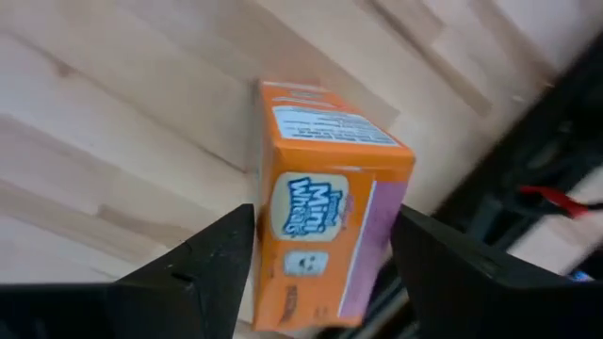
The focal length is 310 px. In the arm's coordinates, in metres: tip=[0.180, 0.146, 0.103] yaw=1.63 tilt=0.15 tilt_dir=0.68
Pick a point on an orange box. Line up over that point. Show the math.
Orange box: pixel (335, 166)
Spot straight below the gripper: (330, 219)
Error right in the image: about -0.001 m
Error up in the image: about 0.027 m
Image right, in the arm's axes = (cos(yaw), sin(yaw)) = (cos(1.63), sin(1.63)) = (-0.059, 0.998)
Image up, in the arm's axes = (-sin(yaw), cos(yaw)) = (-0.998, -0.059)
Move = error right * image right + error up * image up = -0.001 * (-0.059, 0.998) + 0.027 * (-0.998, -0.059) = (-0.027, -0.003) m
New position = tip + move = (0.180, 0.146) + (-0.027, -0.003) = (0.153, 0.143) m
Distance to move = sqrt((-0.027)^2 + (-0.003)^2) = 0.027 m
Lined up before moving (within 0.02 m)? 0.027 >= 0.02, so no
